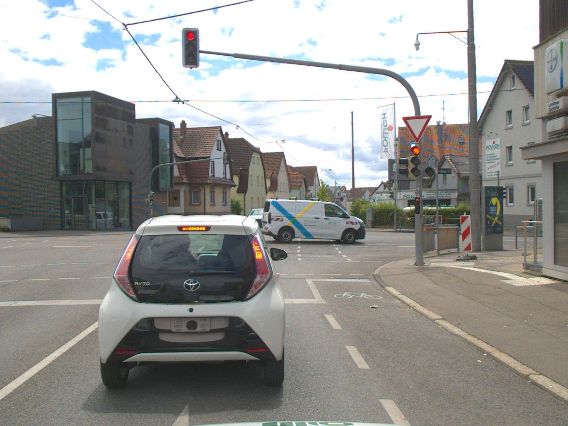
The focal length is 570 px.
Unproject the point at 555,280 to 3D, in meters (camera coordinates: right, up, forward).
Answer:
(5.24, -1.25, 11.15)

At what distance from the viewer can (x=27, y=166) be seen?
4369cm

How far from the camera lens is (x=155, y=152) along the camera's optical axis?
51395mm

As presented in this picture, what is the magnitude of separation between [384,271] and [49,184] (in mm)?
35338

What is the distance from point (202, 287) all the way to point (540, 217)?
10208 mm

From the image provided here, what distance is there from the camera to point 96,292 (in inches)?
435

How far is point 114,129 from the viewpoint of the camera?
43975mm

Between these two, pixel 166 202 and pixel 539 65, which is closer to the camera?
pixel 539 65

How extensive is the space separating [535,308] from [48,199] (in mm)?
40989

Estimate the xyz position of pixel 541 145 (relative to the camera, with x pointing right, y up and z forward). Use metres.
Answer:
(5.04, 1.25, 11.26)

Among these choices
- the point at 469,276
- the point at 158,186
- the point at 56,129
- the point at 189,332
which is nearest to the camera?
the point at 189,332

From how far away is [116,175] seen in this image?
44.3 m

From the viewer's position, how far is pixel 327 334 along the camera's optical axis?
722 cm

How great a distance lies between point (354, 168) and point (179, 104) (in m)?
30.2

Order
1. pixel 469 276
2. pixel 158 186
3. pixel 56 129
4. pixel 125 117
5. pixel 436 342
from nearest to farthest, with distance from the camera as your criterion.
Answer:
pixel 436 342 < pixel 469 276 < pixel 56 129 < pixel 125 117 < pixel 158 186

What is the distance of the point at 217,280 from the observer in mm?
4775

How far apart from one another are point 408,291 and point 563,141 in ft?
12.5

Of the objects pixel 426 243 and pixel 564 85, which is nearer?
pixel 564 85

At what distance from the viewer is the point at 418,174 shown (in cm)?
7916

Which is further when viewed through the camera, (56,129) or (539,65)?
(56,129)

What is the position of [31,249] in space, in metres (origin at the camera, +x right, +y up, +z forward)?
(-10.21, -1.42, 23.10)

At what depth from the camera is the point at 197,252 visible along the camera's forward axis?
669cm

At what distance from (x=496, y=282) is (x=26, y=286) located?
975cm
